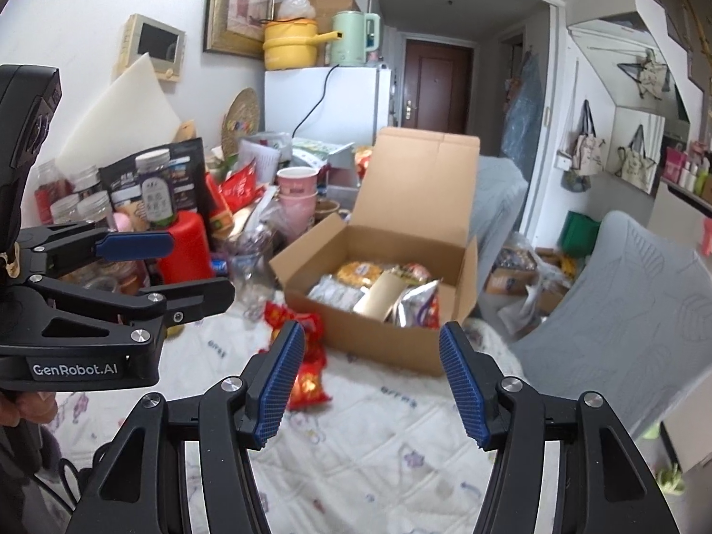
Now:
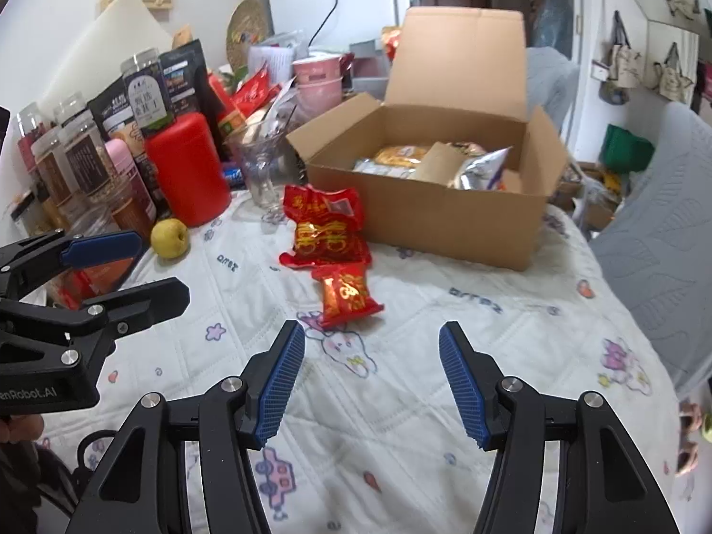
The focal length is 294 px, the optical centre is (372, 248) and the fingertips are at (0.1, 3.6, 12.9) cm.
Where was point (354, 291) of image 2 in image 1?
[312, 386]
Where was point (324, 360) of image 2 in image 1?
[290, 430]
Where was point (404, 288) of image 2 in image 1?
[348, 385]
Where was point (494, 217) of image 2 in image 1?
[418, 341]
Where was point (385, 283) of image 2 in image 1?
[335, 381]
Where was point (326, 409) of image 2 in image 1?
[290, 460]
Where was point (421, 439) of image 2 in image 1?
[351, 484]
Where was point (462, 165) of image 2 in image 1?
[401, 294]
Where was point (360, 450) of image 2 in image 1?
[312, 486]
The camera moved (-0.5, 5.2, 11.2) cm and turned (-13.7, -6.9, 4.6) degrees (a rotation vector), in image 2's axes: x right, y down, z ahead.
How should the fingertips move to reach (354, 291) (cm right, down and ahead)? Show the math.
Match in image 1: (312, 386)
Lens distortion: too large to triangulate
Depth ≈ 24.0 cm
Right of the camera = (x − centre x) × depth / focal length = (354 − 372) × 24.0 / 294 = -1.5 cm
Down from the camera = (y − centre y) × depth / focal length = (291 − 248) × 24.0 / 294 = 3.5 cm
From the fingertips = (right, down, depth) − fingertips = (-1.5, 3.5, 24.0) − (0.1, 3.6, 12.9) = (-1.6, -0.1, 11.1) cm
Would closing now pinch that exact spot? no
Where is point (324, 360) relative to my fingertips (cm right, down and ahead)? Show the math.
Match in image 1: (290, 430)
Lens distortion: too large to triangulate
Depth ≈ 19.5 cm
Right of the camera ≈ -3.4 cm
Down from the camera ≈ 7.9 cm
From the fingertips = (right, down, depth) − fingertips = (-3.4, 7.9, 19.5) − (0.1, 3.6, 12.9) = (-3.5, 4.3, 6.6) cm
Would closing now pinch that exact spot? no
